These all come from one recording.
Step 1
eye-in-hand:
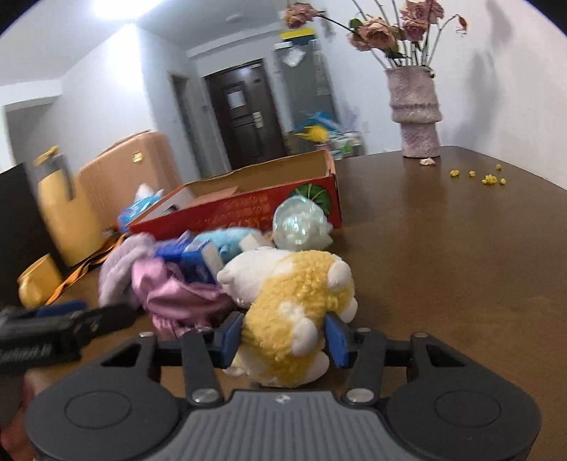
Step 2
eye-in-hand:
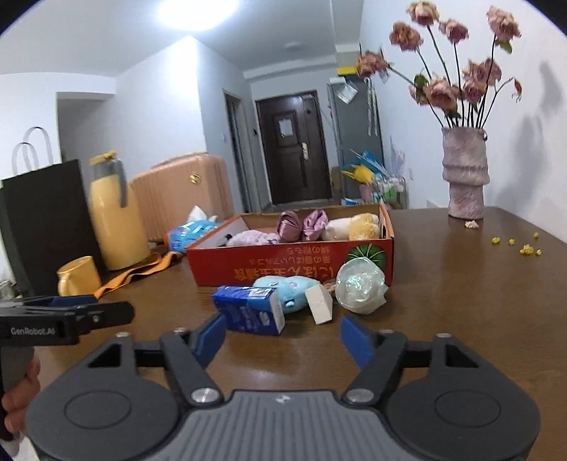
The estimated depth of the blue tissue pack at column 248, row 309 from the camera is 28.9 cm.
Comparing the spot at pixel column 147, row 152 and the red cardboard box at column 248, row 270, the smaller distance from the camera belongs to the red cardboard box at column 248, row 270.
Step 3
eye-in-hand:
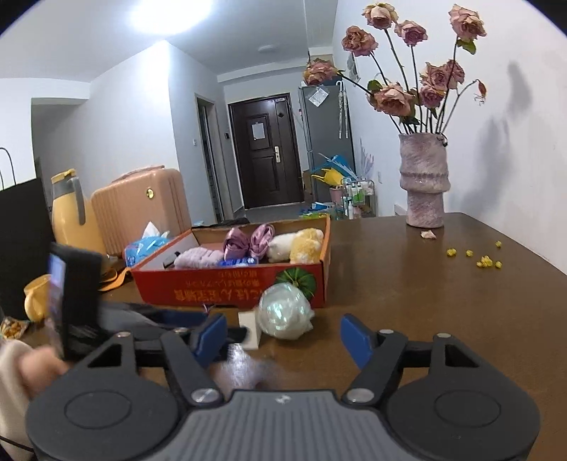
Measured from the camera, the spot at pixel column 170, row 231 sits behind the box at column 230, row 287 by 31.9 cm.
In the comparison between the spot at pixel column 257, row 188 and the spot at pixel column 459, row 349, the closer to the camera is the spot at pixel column 459, row 349.
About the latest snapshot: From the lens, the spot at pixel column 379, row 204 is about 199.2 cm away.
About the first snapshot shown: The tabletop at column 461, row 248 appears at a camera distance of 23.4 cm.
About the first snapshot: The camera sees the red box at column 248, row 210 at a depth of 34.1 cm.
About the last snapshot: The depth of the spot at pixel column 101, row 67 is 211.2 cm.
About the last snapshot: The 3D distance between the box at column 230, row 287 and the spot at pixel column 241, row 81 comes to 505.4 cm.
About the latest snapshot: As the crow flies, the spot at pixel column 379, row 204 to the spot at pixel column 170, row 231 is 172.4 cm.
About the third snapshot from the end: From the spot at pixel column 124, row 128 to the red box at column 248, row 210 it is 305.9 cm.
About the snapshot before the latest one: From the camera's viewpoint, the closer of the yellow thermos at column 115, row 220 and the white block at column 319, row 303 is the white block.
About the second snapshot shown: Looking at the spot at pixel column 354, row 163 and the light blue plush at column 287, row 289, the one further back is the spot at pixel column 354, row 163.
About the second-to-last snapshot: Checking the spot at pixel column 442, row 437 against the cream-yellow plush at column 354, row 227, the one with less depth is the spot at pixel column 442, row 437.
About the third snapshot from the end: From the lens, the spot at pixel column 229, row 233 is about 30.8 cm away.
